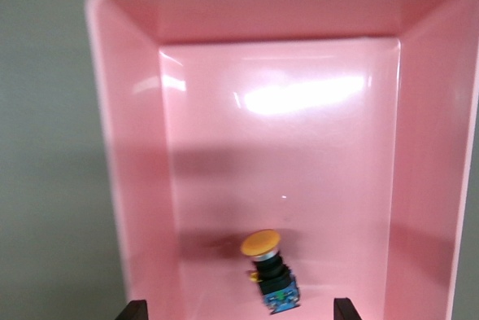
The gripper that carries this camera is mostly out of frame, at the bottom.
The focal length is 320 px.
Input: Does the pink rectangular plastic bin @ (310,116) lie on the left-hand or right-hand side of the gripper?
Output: right
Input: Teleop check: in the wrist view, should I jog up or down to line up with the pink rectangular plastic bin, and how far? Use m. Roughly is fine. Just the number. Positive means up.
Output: +0.11
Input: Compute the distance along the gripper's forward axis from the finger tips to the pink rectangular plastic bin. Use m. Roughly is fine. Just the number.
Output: 0.14
